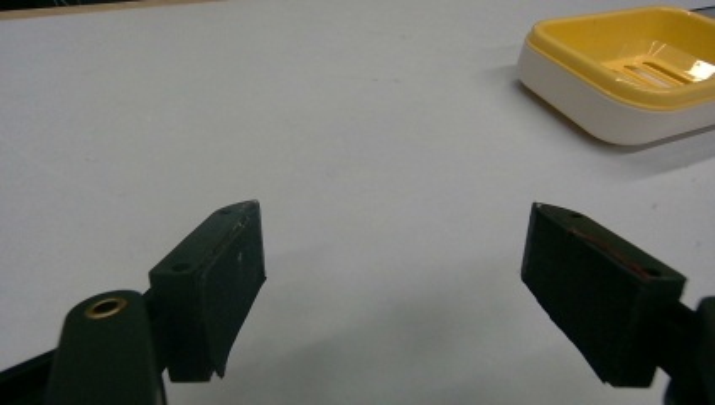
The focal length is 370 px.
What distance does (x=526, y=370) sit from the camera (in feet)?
0.53

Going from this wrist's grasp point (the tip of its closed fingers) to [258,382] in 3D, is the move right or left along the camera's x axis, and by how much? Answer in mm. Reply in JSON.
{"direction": "left", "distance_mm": 49}

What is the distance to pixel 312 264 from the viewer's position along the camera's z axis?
0.19 meters

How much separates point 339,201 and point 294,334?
0.09 m

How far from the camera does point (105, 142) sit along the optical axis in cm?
22.5

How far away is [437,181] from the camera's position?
0.24 meters

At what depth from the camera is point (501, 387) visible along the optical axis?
154 millimetres

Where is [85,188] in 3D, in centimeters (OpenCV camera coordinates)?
(-13.9, -0.7, 18.6)

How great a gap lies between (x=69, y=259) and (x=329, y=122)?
18.3 cm

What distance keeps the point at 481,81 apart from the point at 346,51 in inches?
5.23

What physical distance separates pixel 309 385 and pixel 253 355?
26 millimetres

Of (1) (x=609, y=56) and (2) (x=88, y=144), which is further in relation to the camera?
(1) (x=609, y=56)

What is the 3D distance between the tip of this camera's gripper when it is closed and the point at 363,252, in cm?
8.8

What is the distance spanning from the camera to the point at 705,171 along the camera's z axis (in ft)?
0.85

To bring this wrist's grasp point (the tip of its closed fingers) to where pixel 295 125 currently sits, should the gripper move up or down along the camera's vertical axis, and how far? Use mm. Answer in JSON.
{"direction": "up", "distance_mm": 64}

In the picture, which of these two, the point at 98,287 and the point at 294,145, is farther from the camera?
the point at 294,145

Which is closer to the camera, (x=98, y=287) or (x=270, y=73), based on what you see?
(x=98, y=287)

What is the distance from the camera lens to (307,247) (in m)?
0.20

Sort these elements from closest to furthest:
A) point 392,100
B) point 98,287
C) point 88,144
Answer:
point 98,287, point 88,144, point 392,100

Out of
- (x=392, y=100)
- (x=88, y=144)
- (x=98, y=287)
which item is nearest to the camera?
(x=98, y=287)

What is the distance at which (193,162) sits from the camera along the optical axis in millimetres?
239

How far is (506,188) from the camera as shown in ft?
0.78

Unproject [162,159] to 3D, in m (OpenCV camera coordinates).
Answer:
(-0.125, -0.027, 0.235)

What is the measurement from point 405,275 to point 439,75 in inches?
8.71

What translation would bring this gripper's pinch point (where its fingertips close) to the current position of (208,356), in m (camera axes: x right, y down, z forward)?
(-0.039, 0.023, -0.043)

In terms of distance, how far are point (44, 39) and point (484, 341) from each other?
16.04 inches

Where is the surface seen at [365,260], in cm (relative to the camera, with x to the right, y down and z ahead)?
(0.5, 3.1, 19.4)
